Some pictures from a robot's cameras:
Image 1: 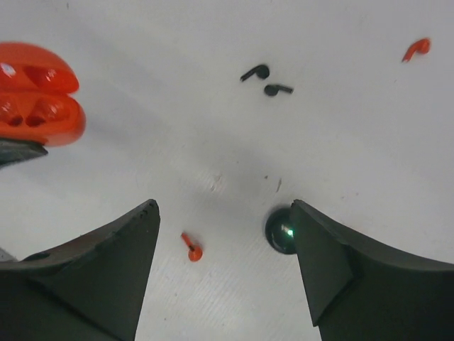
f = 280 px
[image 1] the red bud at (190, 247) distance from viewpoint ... 299 mm
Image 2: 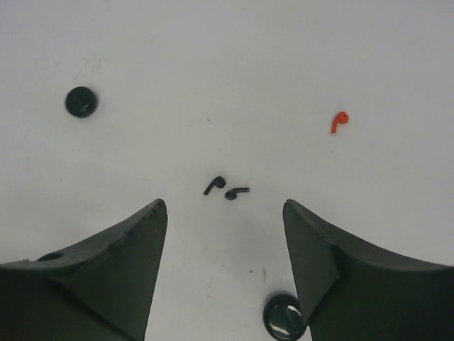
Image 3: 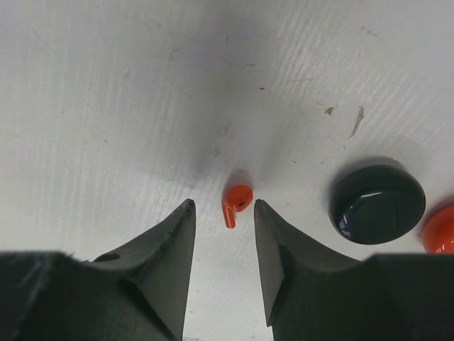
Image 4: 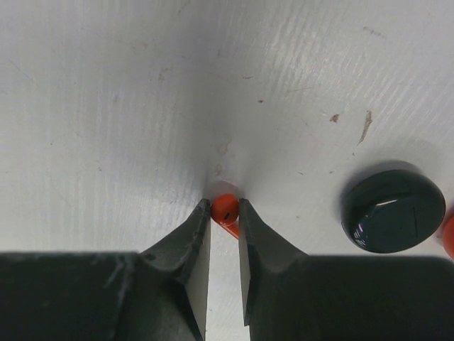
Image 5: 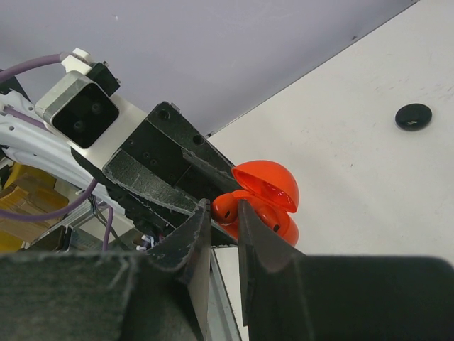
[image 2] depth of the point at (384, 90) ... 359 mm
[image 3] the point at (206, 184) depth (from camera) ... 159 mm
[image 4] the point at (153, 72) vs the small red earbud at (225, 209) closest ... the point at (153, 72)
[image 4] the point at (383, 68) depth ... 115 mm
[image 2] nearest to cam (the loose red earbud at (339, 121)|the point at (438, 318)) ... the point at (438, 318)
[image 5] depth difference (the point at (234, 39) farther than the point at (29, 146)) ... 292 mm
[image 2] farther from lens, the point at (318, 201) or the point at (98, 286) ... the point at (318, 201)
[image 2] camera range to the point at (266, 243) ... 338 mm
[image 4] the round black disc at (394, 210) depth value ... 132 mm
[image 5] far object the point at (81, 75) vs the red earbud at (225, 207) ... the point at (81, 75)
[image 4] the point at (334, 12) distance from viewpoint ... 103 mm
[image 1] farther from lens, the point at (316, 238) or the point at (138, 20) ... the point at (138, 20)
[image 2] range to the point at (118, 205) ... 382 mm
